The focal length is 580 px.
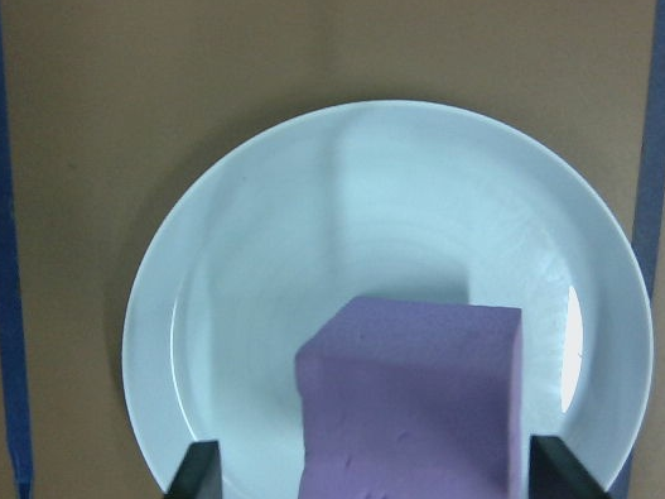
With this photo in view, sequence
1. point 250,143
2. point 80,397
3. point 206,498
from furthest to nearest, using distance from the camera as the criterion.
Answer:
point 80,397 → point 250,143 → point 206,498

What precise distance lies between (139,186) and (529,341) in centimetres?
15.6

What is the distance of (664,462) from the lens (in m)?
0.23

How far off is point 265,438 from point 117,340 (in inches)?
2.71

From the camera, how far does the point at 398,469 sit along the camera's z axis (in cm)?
15.9

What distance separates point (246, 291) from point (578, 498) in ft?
0.44

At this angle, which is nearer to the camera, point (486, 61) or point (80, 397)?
point (486, 61)

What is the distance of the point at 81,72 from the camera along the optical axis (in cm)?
20.7

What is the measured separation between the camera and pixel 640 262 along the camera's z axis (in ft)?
0.72

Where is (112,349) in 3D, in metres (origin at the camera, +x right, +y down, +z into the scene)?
(-0.085, 0.039, 0.225)

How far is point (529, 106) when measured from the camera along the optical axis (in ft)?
0.69

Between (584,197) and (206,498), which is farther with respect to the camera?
(584,197)

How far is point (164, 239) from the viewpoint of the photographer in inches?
8.18

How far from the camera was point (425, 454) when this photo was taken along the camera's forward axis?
15.7 centimetres

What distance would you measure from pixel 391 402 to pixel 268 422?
0.281ft

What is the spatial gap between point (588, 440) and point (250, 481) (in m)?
0.13

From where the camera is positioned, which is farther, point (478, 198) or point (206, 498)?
point (478, 198)

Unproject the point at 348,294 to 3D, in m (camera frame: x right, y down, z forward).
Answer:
(0.006, 0.017, 0.217)

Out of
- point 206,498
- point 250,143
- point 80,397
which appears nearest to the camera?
point 206,498

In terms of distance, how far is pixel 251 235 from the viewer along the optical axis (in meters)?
0.21

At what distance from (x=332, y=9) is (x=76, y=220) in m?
0.12

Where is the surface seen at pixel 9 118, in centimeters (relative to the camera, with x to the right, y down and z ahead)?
(-11.7, -4.7, 21.0)

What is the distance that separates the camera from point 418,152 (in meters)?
0.20
